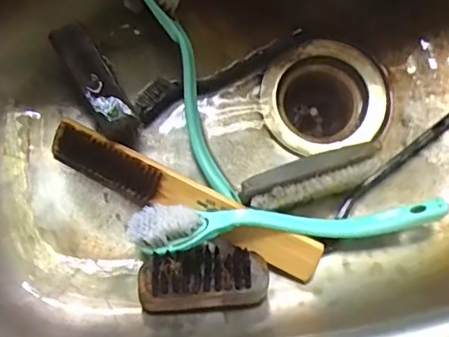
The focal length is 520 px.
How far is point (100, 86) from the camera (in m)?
0.402
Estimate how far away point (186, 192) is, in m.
0.398
